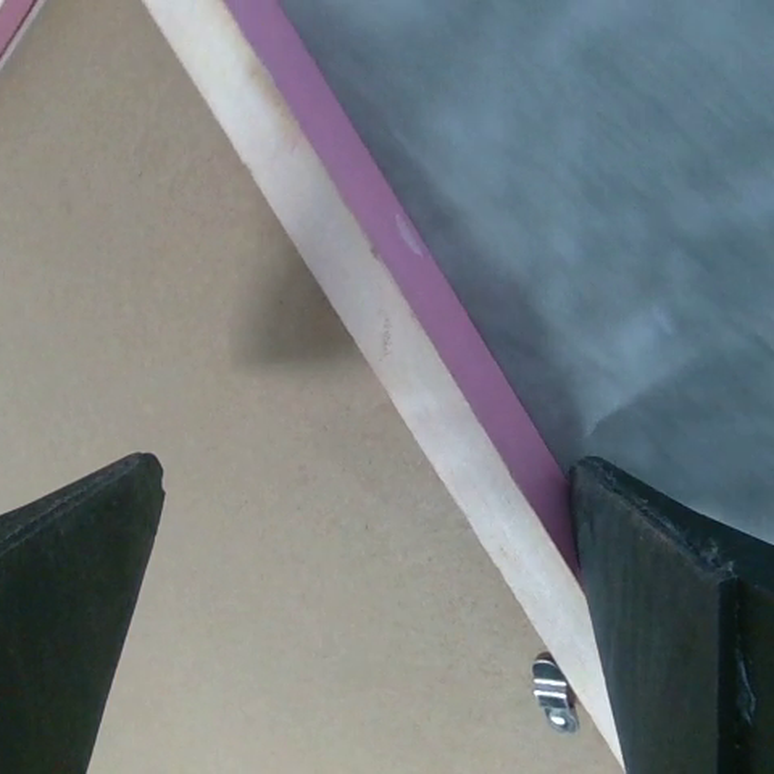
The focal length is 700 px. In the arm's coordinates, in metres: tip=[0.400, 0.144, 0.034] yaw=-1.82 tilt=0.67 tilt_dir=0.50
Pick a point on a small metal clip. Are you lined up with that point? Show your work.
Small metal clip: at (550, 684)
Going straight down, the gripper lands at: (401, 438)
Offset right in the picture: about 0.041 m
Offset up in the picture: about -0.055 m
Picture right, in the arm's axes = (cos(yaw), sin(yaw)) = (cos(-1.82), sin(-1.82)) = (-0.247, -0.969)
Picture up, in the arm's axes = (-sin(yaw), cos(yaw)) = (0.969, -0.247)
Move = offset right * picture right + offset up * picture up = 0.041 * (-0.247, -0.969) + (-0.055) * (0.969, -0.247) = (-0.063, -0.026) m
Goal = tip + move = (0.400, 0.144) + (-0.063, -0.026) = (0.337, 0.118) m
Length of the move = sqrt((-0.063)^2 + (-0.026)^2) = 0.068 m
Lined up (within 0.02 m)? 0.068 >= 0.02, so no
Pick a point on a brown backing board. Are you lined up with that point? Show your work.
Brown backing board: at (123, 329)
Going straight down, the gripper lands at: (401, 438)
Offset right in the picture: about -0.085 m
Offset up in the picture: about 0.014 m
Picture right, in the arm's axes = (cos(yaw), sin(yaw)) = (cos(-1.82), sin(-1.82)) = (-0.247, -0.969)
Picture up, in the arm's axes = (-sin(yaw), cos(yaw)) = (0.969, -0.247)
Move = offset right * picture right + offset up * picture up = -0.085 * (-0.247, -0.969) + 0.014 * (0.969, -0.247) = (0.035, 0.079) m
Goal = tip + move = (0.400, 0.144) + (0.035, 0.079) = (0.435, 0.223) m
Length of the move = sqrt(0.035^2 + 0.079^2) = 0.086 m
Lined up (within 0.02 m)? 0.086 >= 0.02, so no
